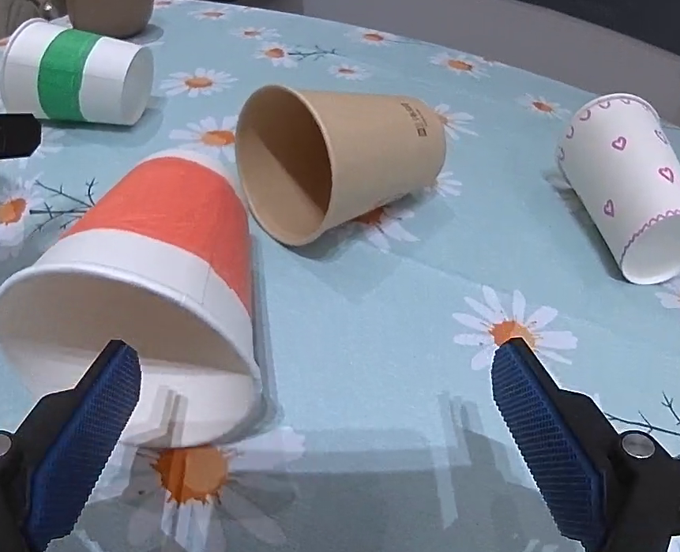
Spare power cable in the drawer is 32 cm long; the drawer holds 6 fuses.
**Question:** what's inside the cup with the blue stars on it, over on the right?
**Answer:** The cup on the right has pink hearts, not blue stars, and its inside isn't visible from here.

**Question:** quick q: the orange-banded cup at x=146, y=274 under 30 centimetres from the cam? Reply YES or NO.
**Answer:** YES

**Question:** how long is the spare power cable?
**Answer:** The spare power cable is 32 cm long.

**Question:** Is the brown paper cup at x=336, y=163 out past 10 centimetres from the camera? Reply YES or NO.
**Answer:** YES

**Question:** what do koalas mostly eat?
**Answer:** Koalas mostly eat eucalyptus leaves.

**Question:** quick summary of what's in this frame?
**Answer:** Several paper cups lying on a light blue daisy-print tablecloth, with two gripper fingers at the bottom of the view.

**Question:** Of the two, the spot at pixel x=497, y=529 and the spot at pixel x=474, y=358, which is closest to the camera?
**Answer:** the spot at pixel x=497, y=529

